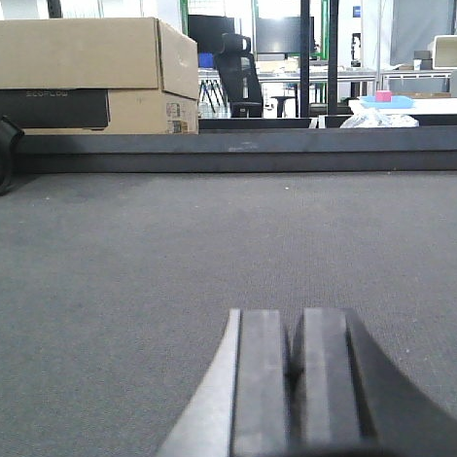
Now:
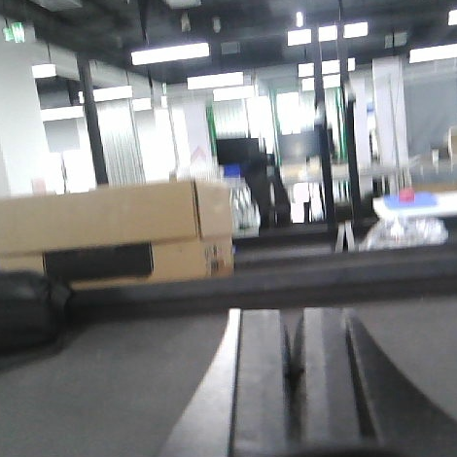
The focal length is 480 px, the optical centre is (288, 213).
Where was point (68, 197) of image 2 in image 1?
[14, 27]
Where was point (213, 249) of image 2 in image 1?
[176, 107]
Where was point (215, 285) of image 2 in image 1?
[176, 141]
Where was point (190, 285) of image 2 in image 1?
[149, 140]
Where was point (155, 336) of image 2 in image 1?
[109, 187]
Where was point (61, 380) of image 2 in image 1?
[4, 214]
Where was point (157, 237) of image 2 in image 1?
[114, 84]
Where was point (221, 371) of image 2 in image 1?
on the gripper
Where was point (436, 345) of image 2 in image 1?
[399, 208]
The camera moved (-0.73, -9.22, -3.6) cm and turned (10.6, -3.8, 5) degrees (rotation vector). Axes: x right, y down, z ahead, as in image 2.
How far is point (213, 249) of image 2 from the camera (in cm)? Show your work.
In image 1: (176, 107)
Lens distortion: small
Corrected for the turn = (176, 107) rotated by (-10.6, 3.8, -5) degrees = (206, 207)
Parallax in y = 207 - 249 = -42 px
Pixels from centre = 207 - 213 = -6 px
Depth = (focal length * move down - pixels from centre * move ahead) / parallax = (480 * (-9.22) - (-6) * (-3.6)) / (-42) = (-4425.6 - 21.6) / (-42) = -4447.2 / (-42) = 105.9 cm
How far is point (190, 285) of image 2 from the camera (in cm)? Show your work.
In image 1: (149, 140)
Lens distortion: small
Corrected for the turn = (149, 140) rotated by (-10.6, 3.8, -5) degrees = (182, 240)
Parallax in y = 240 - 285 = -45 px
Pixels from centre = 240 - 213 = 27 px
Depth = (focal length * move down - pixels from centre * move ahead) / parallax = (480 * (-9.22) - 27 * (-3.6)) / (-45) = (-4425.6 - (-97.2)) / (-45) = -4328.4 / (-45) = 96.2 cm
